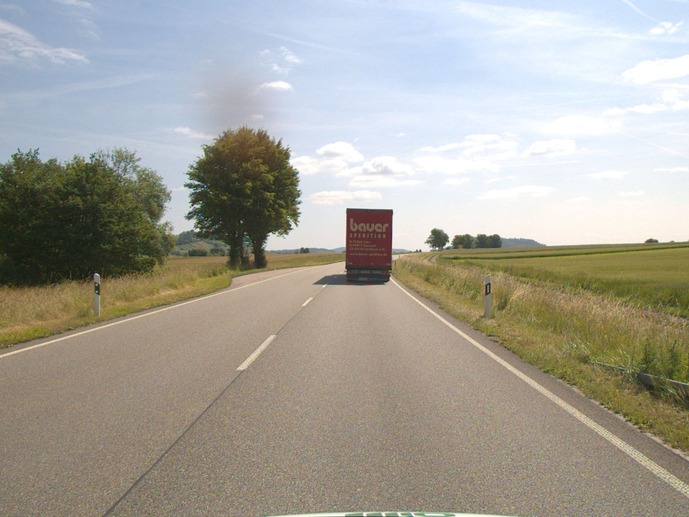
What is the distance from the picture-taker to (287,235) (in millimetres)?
78221

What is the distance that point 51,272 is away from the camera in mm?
62567

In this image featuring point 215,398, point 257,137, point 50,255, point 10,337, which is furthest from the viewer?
point 257,137

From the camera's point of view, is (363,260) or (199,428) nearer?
(199,428)

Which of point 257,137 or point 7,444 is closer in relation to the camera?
point 7,444

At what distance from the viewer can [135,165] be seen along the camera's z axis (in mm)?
72946

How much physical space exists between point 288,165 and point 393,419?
62860mm

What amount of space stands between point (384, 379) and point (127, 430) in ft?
11.6

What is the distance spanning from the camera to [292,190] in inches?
2672

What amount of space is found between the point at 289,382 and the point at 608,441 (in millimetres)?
3867

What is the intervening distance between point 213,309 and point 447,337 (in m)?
8.72

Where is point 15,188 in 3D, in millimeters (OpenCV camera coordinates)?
(-30003, -6110, 64309)

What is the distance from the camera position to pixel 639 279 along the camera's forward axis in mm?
36723

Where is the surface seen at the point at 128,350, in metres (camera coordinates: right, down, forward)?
(-3.46, 1.42, 11.29)

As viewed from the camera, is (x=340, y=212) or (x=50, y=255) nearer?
(x=340, y=212)

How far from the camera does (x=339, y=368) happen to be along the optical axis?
9602 mm

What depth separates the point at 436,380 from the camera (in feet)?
28.9

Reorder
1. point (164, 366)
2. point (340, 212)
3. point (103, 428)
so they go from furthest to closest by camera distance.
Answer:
point (340, 212), point (164, 366), point (103, 428)

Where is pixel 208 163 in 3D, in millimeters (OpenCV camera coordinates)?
(-12896, -8573, 66442)

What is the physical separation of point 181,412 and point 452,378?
370cm

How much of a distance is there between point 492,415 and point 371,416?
1194 mm

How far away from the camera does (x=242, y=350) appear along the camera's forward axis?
1137 centimetres

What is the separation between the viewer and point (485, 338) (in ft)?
43.6
